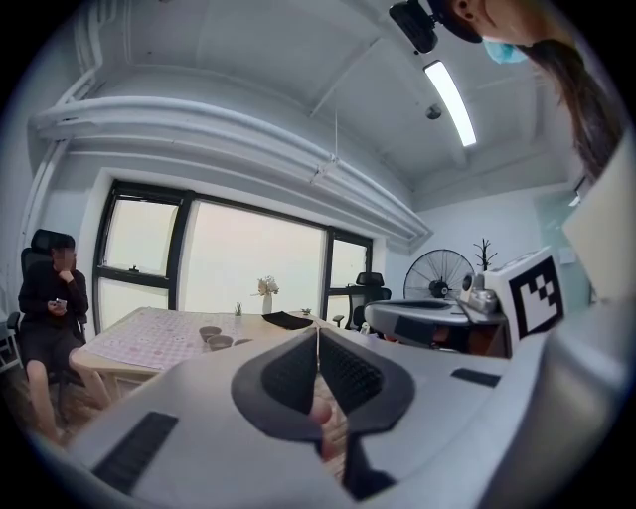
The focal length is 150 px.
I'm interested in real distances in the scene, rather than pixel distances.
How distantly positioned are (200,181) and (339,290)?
2.060m

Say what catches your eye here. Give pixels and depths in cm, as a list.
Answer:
- bowls [220,340]: 58.2 cm

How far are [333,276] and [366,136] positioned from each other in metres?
2.336

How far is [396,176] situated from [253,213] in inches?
109.11

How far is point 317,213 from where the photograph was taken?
64.76 inches

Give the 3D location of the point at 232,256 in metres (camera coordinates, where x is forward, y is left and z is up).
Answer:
(1.435, 0.882, -0.031)

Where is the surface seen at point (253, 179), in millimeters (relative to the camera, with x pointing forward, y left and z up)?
(1268, 596, 702)

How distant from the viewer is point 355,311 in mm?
1760

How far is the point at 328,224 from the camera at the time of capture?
1.987 m

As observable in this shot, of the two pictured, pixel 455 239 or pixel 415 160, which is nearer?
pixel 455 239

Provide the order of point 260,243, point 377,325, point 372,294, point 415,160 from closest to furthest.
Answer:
point 377,325 → point 260,243 → point 372,294 → point 415,160

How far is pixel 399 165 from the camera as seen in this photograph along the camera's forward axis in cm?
257.0

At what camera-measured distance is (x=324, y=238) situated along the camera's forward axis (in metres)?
2.051

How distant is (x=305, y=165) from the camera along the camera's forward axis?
3.933 feet

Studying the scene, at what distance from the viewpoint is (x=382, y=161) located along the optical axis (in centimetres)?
239.7

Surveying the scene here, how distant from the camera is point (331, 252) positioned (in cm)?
204.7

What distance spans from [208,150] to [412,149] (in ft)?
9.948

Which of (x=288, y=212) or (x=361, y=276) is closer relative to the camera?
(x=288, y=212)
